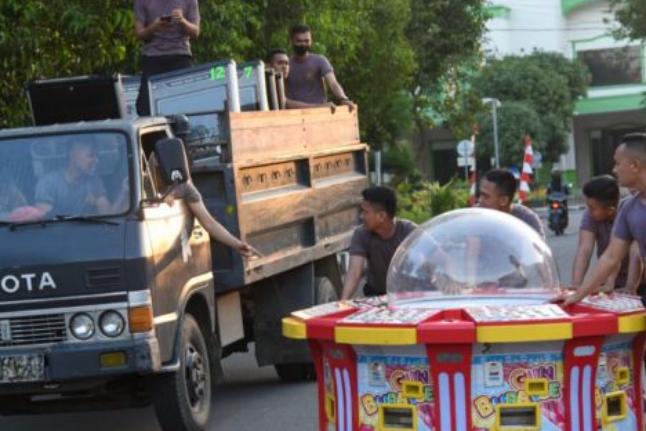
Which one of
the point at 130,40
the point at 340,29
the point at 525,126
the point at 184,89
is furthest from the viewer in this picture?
the point at 525,126

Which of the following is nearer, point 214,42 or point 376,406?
point 376,406

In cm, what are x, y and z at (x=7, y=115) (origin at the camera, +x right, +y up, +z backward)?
(-311, 99, -1597)

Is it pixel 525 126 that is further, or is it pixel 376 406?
pixel 525 126

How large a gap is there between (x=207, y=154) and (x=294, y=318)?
2751mm

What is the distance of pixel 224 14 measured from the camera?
24742 mm

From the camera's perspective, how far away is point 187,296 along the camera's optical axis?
415 inches

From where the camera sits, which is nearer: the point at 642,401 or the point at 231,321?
the point at 642,401

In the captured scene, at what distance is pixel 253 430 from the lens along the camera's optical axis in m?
10.9

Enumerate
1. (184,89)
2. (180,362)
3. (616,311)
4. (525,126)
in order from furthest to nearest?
(525,126)
(184,89)
(180,362)
(616,311)

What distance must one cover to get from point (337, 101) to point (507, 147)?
64.5 metres

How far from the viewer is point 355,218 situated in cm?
1503

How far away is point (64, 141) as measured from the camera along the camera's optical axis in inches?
416

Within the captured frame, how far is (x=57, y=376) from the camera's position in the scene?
31.5 ft

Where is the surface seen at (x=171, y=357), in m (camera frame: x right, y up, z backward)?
(-0.94, -0.88, -10.10)

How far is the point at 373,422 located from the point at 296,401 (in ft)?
12.4

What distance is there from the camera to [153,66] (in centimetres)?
1298

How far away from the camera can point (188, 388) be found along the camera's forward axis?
1060 centimetres

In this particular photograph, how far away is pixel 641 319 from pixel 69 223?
3595 mm

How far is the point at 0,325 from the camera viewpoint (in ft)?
32.0

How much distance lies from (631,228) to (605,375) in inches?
30.8

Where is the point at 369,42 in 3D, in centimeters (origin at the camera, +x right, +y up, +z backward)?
(102, 381, -3564)

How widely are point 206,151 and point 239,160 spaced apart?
0.80 ft
